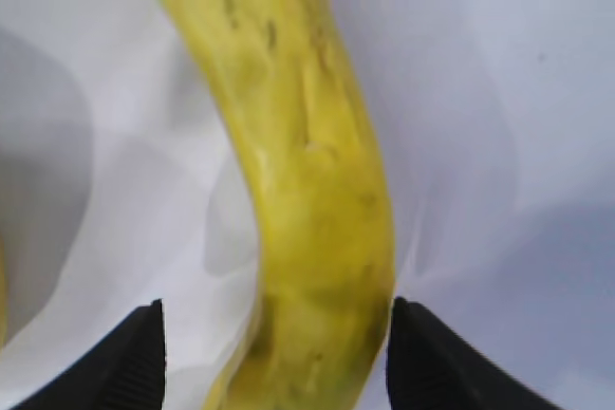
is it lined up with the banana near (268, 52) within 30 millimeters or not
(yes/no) No
